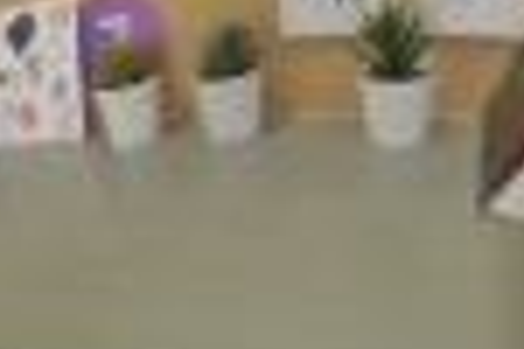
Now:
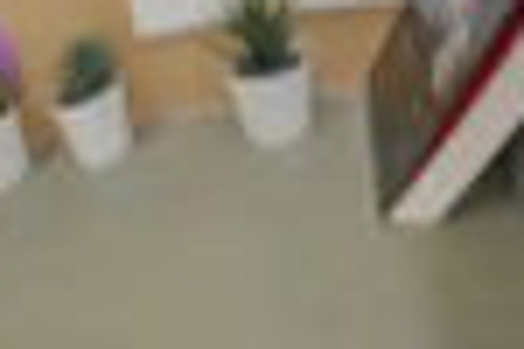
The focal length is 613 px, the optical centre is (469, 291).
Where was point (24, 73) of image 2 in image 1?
[171, 47]
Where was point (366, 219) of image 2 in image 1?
[465, 211]
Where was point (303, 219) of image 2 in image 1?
[407, 204]
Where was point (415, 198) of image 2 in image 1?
[511, 193]
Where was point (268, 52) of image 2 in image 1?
[399, 61]
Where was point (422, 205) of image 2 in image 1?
[517, 201]
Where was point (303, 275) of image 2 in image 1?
[399, 243]
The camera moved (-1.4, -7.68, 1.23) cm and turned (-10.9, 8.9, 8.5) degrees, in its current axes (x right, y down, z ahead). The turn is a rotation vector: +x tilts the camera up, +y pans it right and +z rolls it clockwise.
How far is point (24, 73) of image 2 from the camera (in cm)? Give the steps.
Same point in image 1: (171, 47)
Lens distortion: too large to triangulate
Estimated depth ≈ 37.3 cm
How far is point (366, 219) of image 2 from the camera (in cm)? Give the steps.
Same point in image 1: (465, 211)
Lens distortion: small
With the camera's turn undone = (465, 211) rotated by (10.9, -8.9, -8.5) degrees = (345, 95)
Disparity in y = 95 - 219 = -124 px
Pixels from centre = 95 - 291 = -196 px
Depth = (focal length · move down - pixels from centre · move ahead) / disparity = (613 · (-7.68) - (-196) · 1.23) / (-124) = (-4707.84 - (-241.08)) / (-124) = -4466.76 / (-124) = 36.0 cm
